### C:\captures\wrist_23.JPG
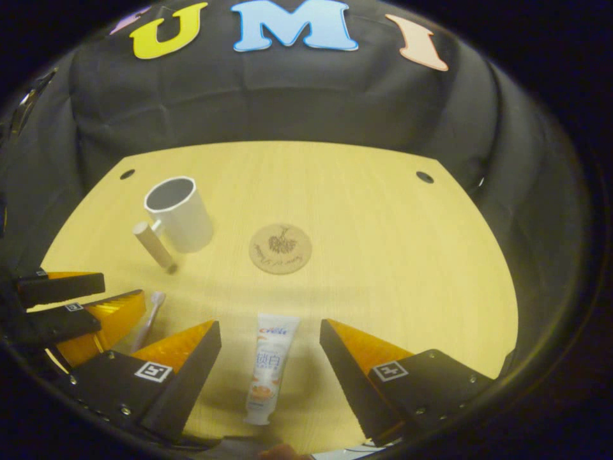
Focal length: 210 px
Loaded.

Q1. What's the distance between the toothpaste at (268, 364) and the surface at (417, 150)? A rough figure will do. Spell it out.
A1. Sixty-five centimetres.

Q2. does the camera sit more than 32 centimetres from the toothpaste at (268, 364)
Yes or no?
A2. No.

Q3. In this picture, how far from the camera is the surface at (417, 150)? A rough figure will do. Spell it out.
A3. Fifty centimetres.

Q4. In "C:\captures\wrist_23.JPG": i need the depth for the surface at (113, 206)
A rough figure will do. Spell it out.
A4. Thirty centimetres.

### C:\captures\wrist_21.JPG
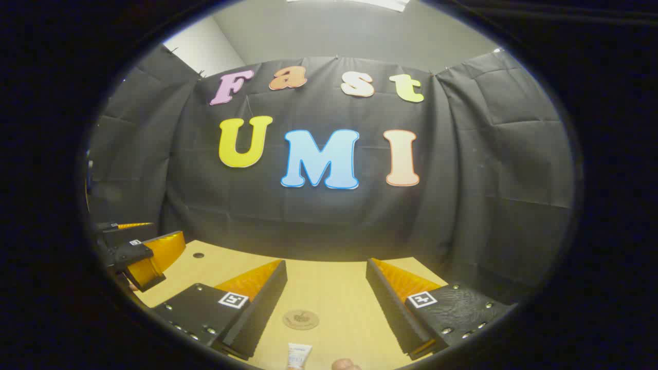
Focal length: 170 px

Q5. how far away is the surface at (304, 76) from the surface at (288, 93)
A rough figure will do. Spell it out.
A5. Seventeen centimetres.

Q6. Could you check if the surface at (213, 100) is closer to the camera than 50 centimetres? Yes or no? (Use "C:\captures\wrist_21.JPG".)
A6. No.

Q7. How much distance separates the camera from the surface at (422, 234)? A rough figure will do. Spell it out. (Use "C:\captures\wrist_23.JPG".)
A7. Thirty-two centimetres.

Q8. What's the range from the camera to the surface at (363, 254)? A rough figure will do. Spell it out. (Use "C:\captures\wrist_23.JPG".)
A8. Twenty-eight centimetres.

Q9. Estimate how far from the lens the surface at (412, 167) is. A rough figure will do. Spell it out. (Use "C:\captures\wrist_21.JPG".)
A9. Sixty-seven centimetres.

